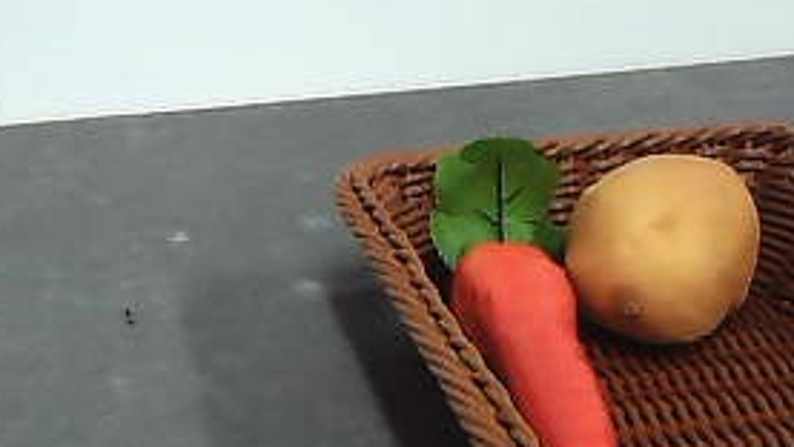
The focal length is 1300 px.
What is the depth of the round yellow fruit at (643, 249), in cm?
43.1
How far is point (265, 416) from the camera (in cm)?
45.7
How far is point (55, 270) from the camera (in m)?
0.581
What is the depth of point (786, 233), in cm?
50.0
